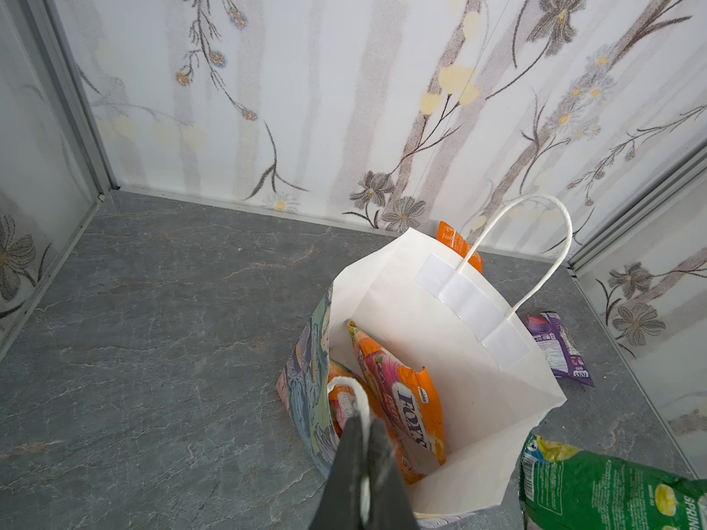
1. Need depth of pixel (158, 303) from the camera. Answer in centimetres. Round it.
Approximately 44 centimetres
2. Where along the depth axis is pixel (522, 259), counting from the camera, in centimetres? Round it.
Approximately 80 centimetres
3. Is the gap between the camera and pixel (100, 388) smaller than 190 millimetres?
No
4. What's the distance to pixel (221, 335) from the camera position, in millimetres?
Approximately 444 millimetres
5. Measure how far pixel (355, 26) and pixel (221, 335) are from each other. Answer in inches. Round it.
Approximately 18 inches
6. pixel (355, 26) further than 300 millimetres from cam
Yes
